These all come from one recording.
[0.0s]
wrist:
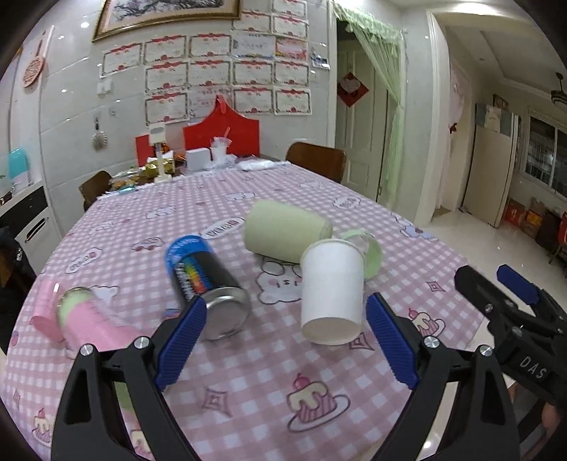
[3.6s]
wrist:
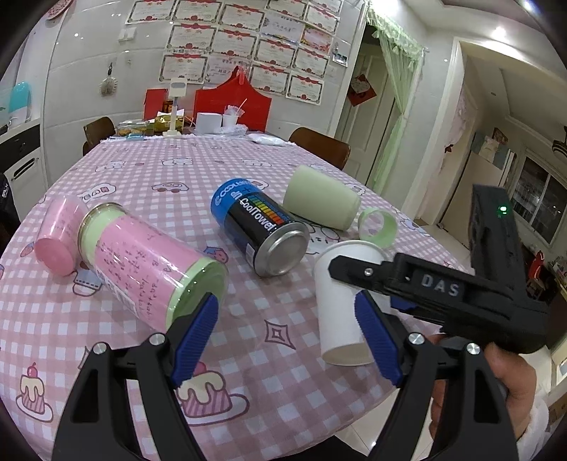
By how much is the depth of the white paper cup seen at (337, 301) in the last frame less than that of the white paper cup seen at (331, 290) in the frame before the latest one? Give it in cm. 3.0cm.
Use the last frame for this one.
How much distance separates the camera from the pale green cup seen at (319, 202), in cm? 30.3cm.
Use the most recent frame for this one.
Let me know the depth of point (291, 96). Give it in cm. 125.0cm.
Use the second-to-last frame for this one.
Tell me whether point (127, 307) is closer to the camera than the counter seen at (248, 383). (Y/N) N.
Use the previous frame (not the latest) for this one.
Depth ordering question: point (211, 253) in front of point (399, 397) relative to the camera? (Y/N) N.
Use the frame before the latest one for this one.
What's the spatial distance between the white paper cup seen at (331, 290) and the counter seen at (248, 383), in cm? 10.8cm.
